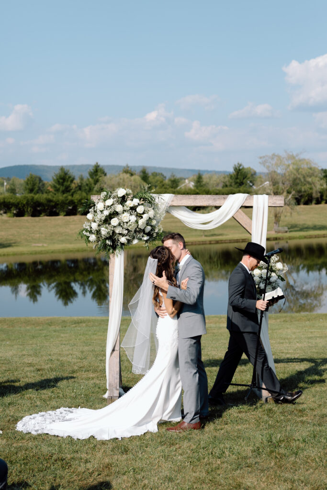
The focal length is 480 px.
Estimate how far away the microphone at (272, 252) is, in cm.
702.3
